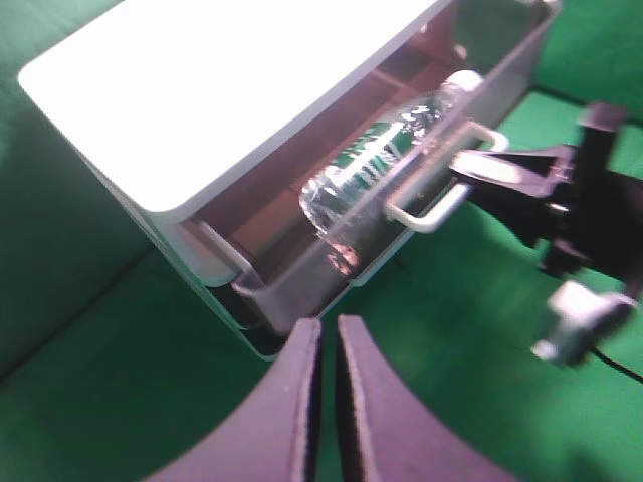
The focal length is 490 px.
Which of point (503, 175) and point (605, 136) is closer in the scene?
point (605, 136)

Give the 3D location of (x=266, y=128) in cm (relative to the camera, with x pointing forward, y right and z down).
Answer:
(34.8, -3.9, -6.8)

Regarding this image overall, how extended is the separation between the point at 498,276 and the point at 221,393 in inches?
13.53

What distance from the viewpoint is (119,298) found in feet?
2.105

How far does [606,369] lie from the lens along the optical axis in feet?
1.651

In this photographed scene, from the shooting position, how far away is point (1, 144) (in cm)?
46.4

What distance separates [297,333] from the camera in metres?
0.107

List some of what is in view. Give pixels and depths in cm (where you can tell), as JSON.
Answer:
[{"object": "top drawer", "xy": [502, 75]}, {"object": "handle", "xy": [442, 196]}, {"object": "cabinet", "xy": [202, 90], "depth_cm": 38.1}, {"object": "bottle", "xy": [377, 166], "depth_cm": 37.9}]

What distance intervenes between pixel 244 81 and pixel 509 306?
37.9 cm

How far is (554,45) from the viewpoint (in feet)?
2.143

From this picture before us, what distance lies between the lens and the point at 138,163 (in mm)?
347

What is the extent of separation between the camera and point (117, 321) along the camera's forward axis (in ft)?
2.047

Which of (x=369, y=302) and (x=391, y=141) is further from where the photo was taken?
(x=369, y=302)

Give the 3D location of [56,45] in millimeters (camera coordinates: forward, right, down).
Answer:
(455, -242, -163)

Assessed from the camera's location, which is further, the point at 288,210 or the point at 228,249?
the point at 288,210

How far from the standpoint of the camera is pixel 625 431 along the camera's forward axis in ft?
1.543

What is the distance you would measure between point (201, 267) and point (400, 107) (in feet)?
0.689

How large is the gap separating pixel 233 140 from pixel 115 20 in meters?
0.212
